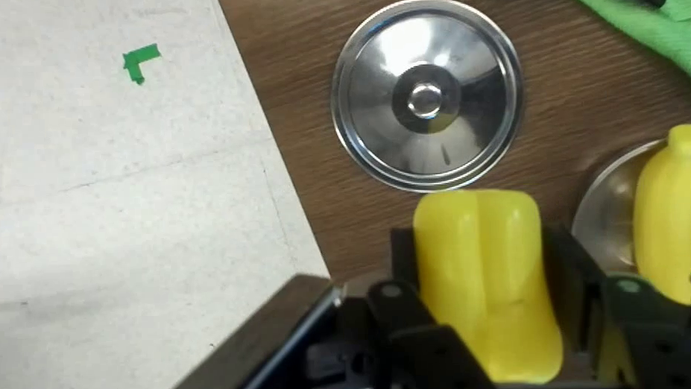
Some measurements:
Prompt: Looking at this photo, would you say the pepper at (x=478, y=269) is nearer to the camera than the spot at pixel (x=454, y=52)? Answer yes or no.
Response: Yes.

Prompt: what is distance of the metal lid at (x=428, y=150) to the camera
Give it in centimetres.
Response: Approximately 27.7 centimetres.

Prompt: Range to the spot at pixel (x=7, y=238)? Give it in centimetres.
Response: Approximately 109.9 centimetres.

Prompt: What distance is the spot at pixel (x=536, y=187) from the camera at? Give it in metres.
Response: Approximately 0.276 metres.

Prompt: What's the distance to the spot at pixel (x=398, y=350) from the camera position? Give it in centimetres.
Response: Approximately 9.7 centimetres.

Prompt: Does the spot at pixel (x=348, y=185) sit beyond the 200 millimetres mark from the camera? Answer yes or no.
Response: Yes.

